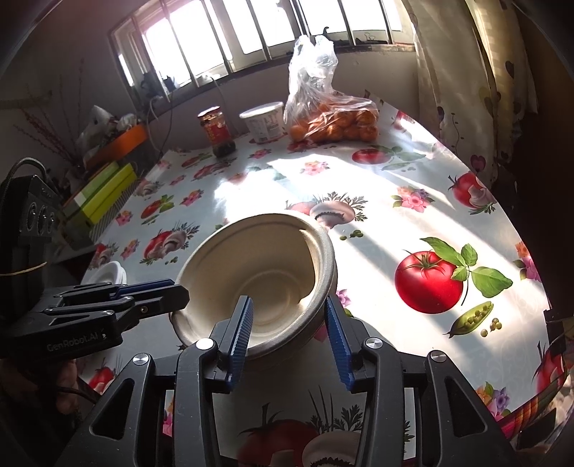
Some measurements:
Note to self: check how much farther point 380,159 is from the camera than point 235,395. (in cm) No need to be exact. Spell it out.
Eighteen centimetres.
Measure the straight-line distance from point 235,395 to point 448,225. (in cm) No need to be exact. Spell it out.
Twenty-seven centimetres.
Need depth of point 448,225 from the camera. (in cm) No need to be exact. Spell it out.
Twenty centimetres.
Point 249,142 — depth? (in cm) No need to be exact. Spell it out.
Fifty-eight centimetres.
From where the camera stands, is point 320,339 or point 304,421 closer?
Point 304,421.
